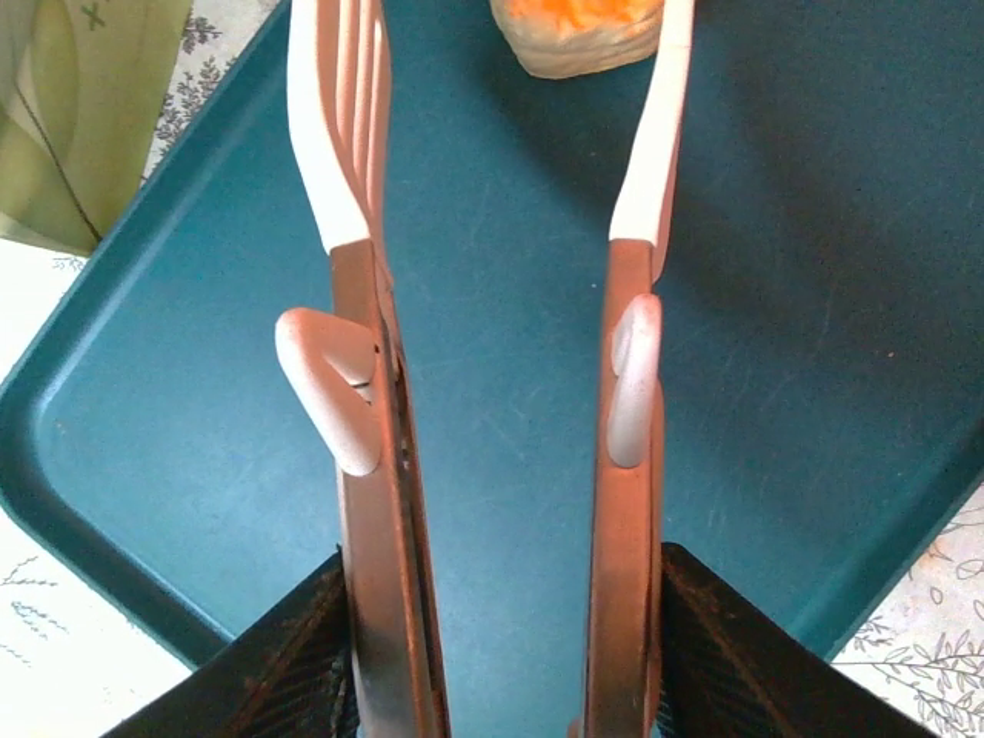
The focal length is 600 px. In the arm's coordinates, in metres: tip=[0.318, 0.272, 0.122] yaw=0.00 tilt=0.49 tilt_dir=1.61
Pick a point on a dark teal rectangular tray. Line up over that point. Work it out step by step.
Dark teal rectangular tray: pixel (165, 462)
Where the gripper would land: (511, 477)
Gap right in the picture ≈ -0.120 m
Gap up in the picture ≈ 0.007 m
Picture right, in the arm's axes = (cos(yaw), sin(yaw)) = (cos(0.00), sin(0.00)) = (1.000, 0.000)
Picture up, in the arm's axes = (-sin(yaw), cos(yaw)) = (0.000, 1.000)
Move = gap right · picture right + gap up · picture up = -0.120 · (1.000, 0.000) + 0.007 · (0.000, 1.000) = (-0.120, 0.007) m
New position = tip + move = (0.318, 0.272) + (-0.120, 0.007) = (0.198, 0.279) m
Distance to move = √((-0.120)² + 0.007²) = 0.120 m
Lined up to begin with (within 0.02 m)? 0.120 ≥ 0.02, so no
